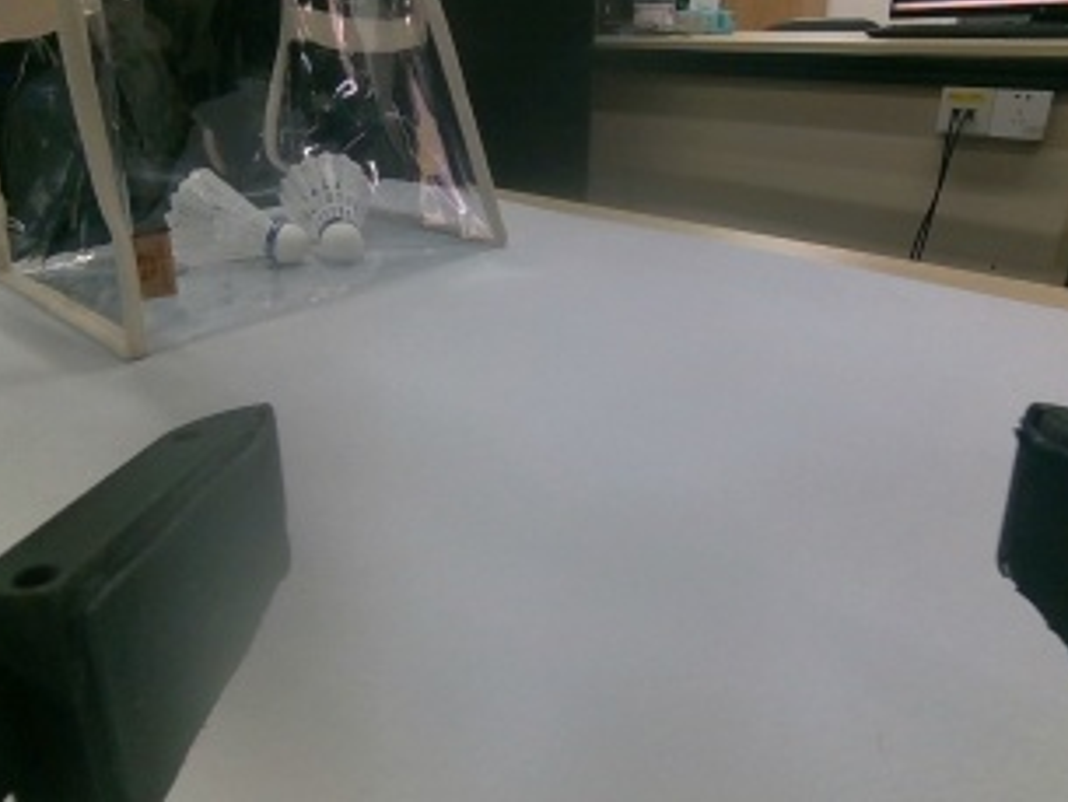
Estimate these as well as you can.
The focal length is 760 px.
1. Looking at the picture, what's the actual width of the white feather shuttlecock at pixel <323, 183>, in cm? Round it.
5 cm
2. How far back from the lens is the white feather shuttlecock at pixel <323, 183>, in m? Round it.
0.44 m
